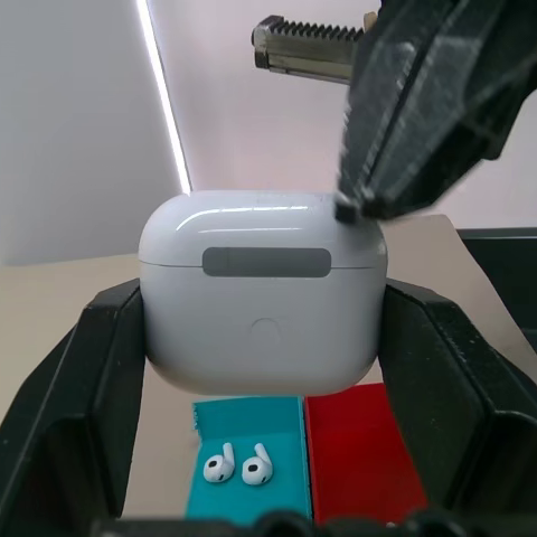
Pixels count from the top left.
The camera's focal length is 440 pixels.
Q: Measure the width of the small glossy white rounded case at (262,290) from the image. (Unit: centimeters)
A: About 4.8 centimeters.
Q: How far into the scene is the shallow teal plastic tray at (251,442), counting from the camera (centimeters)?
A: About 28.1 centimeters.
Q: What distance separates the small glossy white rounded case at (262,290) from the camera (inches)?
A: About 3.4 inches.
